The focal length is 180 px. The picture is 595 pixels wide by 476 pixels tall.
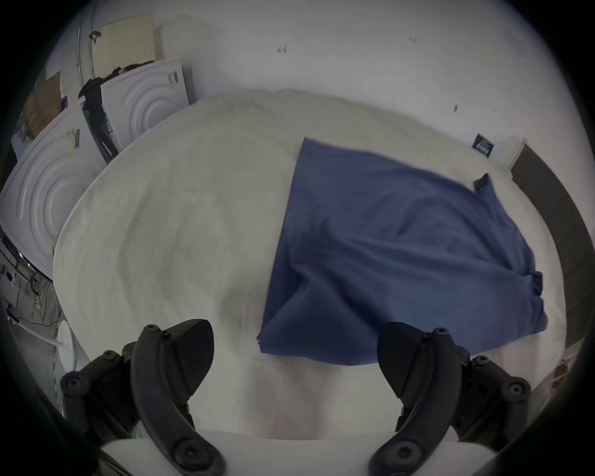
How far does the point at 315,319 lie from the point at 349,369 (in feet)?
0.19

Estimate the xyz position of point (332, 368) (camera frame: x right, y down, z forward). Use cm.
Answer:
(3.0, 11.1, 12.4)

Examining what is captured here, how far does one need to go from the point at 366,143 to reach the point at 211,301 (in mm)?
412

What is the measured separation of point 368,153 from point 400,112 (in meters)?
0.76

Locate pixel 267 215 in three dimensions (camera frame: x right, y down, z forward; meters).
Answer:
(-0.037, -0.029, 0.212)

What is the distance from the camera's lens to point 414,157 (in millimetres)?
333

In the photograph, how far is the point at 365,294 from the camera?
159 millimetres

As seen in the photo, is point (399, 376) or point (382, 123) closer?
point (399, 376)

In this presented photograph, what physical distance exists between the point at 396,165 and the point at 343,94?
2.444 ft

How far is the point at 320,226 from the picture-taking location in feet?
0.67

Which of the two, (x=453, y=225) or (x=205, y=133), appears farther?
(x=205, y=133)

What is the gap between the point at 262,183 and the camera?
9.62 inches

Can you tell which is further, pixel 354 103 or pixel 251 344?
pixel 354 103

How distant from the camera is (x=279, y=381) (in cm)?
11.7

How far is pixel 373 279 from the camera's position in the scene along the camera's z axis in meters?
0.17

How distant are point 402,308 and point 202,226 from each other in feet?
0.81

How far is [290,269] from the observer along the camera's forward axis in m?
0.17

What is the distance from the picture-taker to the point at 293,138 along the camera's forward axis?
327 millimetres

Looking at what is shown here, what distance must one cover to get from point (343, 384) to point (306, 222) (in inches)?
6.79

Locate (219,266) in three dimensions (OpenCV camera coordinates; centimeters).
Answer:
(-8.2, 2.9, 17.3)

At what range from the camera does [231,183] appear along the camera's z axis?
245 millimetres

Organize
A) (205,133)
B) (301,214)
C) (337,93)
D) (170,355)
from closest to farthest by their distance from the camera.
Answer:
1. (170,355)
2. (301,214)
3. (205,133)
4. (337,93)

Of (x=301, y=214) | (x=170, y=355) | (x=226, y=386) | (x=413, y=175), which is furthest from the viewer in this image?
(x=413, y=175)
